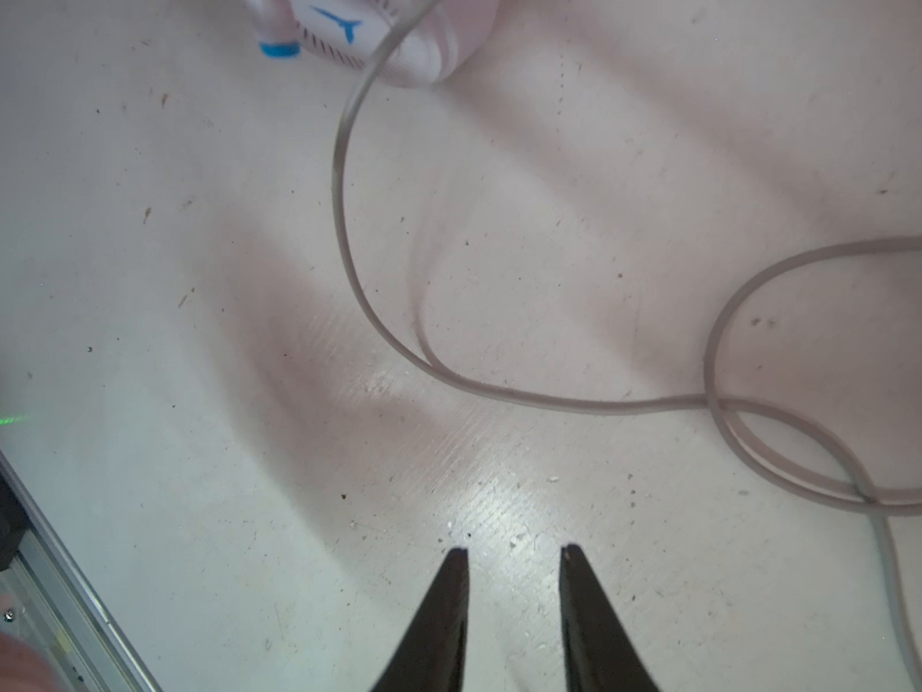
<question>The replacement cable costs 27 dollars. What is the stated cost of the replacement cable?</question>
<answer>27 dollars</answer>
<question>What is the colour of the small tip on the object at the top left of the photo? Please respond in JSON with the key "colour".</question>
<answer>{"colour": "blue"}</answer>
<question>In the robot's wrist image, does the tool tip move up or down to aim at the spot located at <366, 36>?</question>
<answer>Up.</answer>
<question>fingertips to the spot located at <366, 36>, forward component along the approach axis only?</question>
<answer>10.9 centimetres.</answer>
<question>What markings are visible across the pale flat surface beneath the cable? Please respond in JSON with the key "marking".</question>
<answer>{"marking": "small dark specks and scuffs"}</answer>
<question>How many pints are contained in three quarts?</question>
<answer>Three quarts contain six pints.</answer>
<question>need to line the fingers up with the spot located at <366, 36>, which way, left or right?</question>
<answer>Left.</answer>
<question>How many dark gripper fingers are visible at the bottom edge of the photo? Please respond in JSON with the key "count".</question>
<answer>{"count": 2}</answer>
